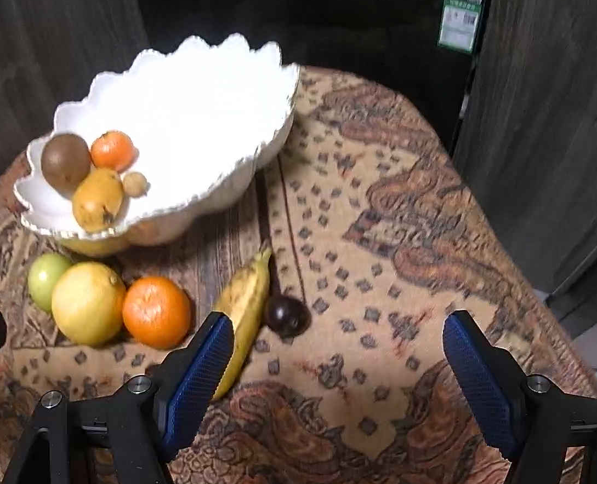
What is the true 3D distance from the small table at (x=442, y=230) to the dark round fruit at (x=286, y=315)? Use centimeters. approx. 13.0 cm
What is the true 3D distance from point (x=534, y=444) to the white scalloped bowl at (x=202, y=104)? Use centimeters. approx. 38.4 cm
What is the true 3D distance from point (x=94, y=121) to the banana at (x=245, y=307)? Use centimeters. approx. 29.9 cm
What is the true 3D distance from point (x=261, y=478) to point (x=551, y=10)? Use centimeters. approx. 48.9 cm
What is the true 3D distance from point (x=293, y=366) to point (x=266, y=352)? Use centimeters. approx. 1.9 cm
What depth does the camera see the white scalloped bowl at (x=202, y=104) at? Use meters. approx. 0.340 m
